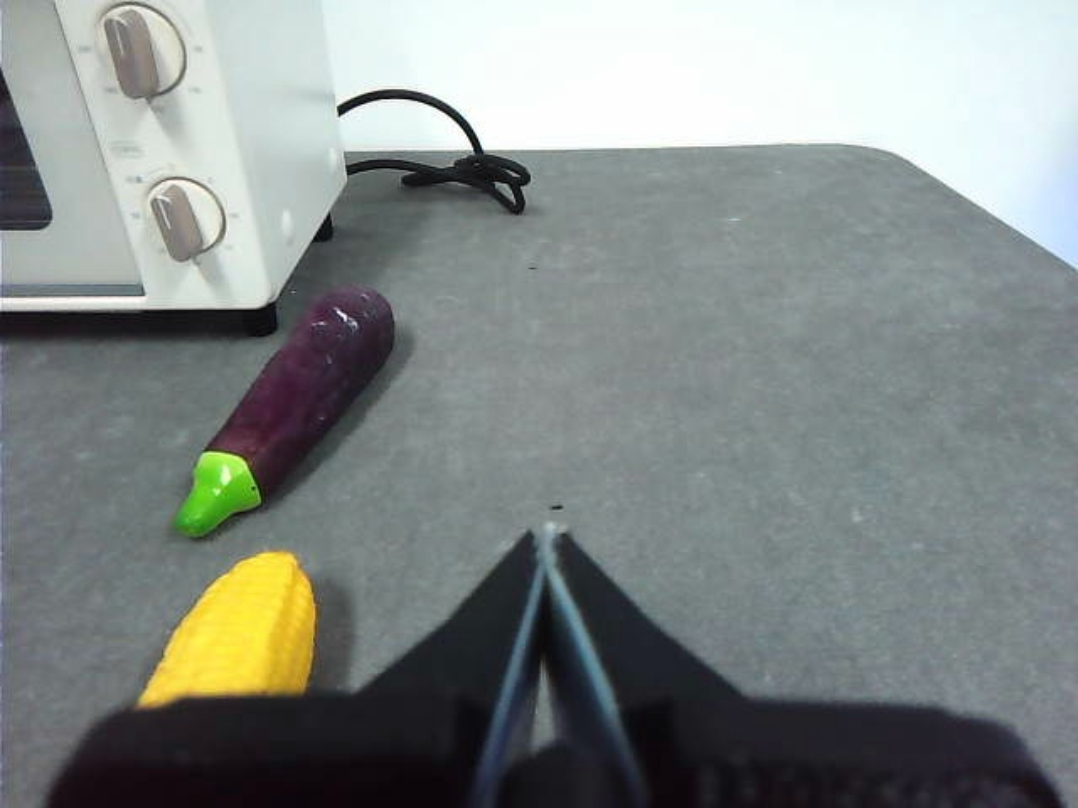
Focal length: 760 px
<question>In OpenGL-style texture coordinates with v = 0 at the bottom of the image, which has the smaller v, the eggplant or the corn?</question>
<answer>The corn.</answer>
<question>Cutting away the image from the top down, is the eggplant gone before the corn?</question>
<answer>Yes.</answer>
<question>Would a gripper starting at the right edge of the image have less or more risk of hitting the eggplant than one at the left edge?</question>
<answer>Less.</answer>
